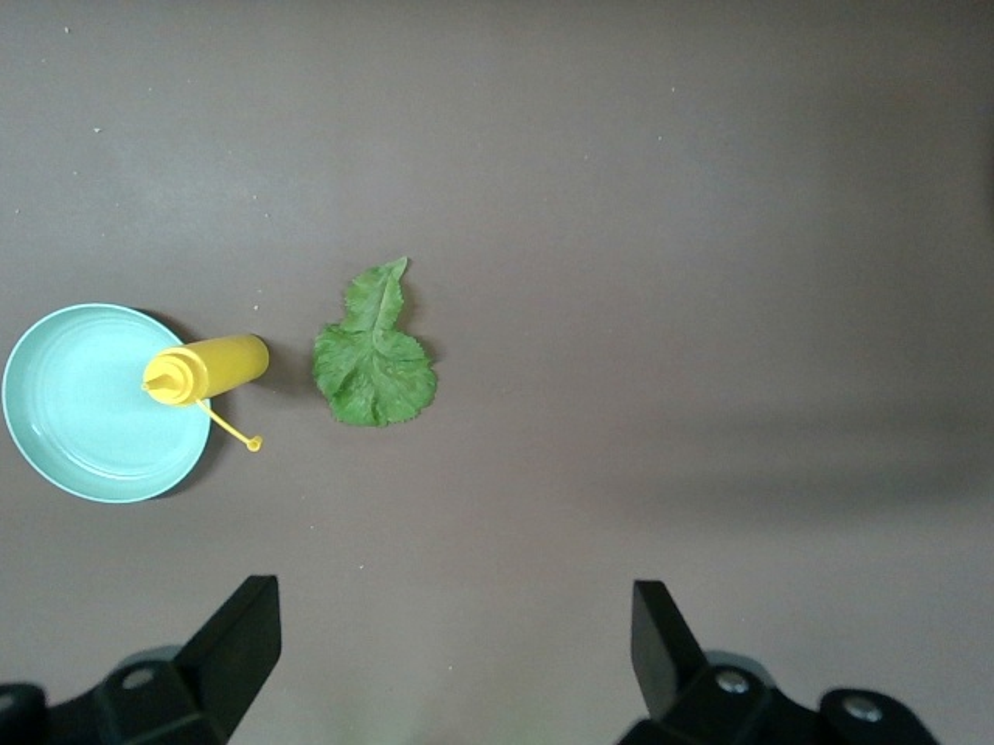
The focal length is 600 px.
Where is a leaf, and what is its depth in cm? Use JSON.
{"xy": [375, 376], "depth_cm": 59.8}
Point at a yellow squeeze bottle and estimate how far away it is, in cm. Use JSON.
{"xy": [188, 373], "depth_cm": 45.3}
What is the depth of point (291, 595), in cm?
64.4
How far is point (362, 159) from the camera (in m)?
0.574
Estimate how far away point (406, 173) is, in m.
0.577
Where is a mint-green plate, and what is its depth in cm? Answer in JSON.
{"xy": [84, 422], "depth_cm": 60.2}
